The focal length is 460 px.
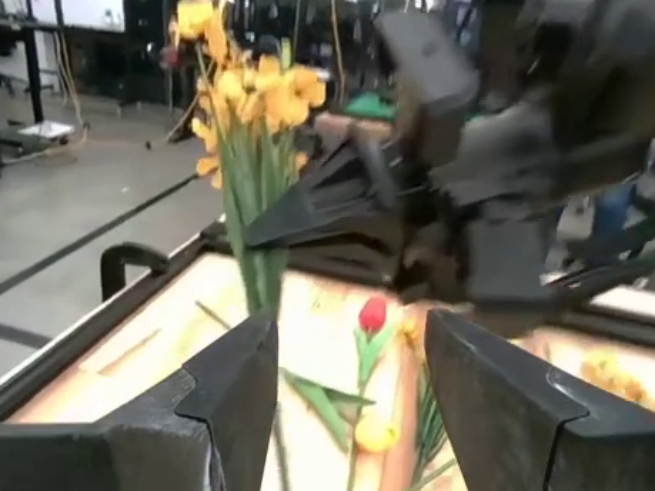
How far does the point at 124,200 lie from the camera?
120.76 inches

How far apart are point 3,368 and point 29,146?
2589 millimetres

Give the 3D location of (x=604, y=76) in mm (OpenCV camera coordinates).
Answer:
(113, -69, 193)

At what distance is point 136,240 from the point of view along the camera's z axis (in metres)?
2.573

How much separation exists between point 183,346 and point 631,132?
456mm

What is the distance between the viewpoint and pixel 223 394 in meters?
0.065

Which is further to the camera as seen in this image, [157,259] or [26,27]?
[26,27]

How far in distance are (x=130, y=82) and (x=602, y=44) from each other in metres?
5.349

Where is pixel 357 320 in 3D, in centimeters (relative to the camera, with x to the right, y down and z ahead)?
(3.9, 9.8, 60.7)

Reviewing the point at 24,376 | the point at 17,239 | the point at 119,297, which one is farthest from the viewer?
the point at 17,239

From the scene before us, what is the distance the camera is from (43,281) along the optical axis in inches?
82.30

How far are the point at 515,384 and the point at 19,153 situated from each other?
4223 mm

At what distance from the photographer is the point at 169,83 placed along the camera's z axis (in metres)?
4.730

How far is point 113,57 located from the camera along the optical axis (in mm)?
4704

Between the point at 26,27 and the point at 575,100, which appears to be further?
the point at 26,27

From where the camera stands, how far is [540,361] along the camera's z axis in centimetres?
7.8

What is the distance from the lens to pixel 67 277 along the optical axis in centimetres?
215.3
